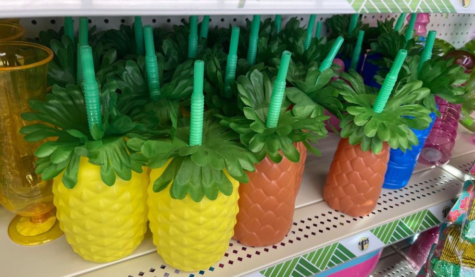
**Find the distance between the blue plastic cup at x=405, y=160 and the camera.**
79.6 centimeters

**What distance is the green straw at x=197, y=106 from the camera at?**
52.1 centimeters

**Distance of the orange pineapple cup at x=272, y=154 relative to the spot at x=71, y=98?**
21.9 centimeters

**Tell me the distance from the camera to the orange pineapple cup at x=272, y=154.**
57.8 centimeters

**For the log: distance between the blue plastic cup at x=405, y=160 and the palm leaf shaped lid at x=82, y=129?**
47.7 centimeters

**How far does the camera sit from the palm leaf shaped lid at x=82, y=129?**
54.9 centimeters

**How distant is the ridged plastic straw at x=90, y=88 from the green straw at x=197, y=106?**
10.2 centimeters

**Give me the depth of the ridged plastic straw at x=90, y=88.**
51.3 centimeters

